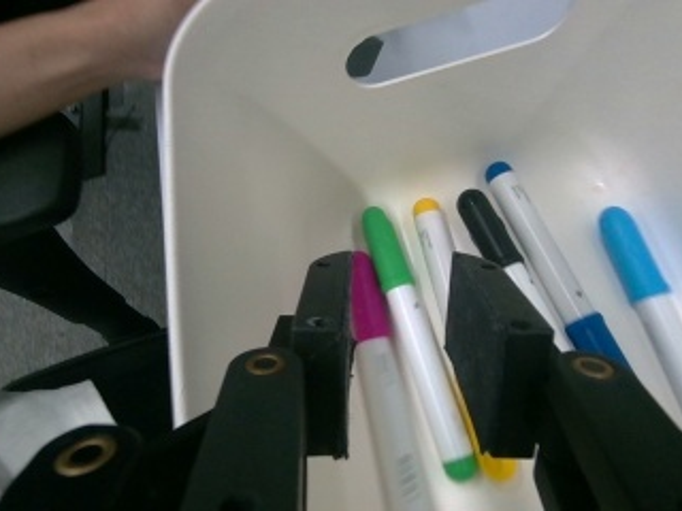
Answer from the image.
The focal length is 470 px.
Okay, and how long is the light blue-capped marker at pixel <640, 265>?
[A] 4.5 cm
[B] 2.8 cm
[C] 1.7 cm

[A] 4.5 cm

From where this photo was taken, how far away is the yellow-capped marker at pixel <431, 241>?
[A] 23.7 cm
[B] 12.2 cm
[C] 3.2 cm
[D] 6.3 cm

[A] 23.7 cm

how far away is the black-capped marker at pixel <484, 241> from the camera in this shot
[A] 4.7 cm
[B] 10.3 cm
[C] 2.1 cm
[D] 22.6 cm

[D] 22.6 cm

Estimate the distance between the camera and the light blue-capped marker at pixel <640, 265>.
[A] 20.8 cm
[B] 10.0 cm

[A] 20.8 cm

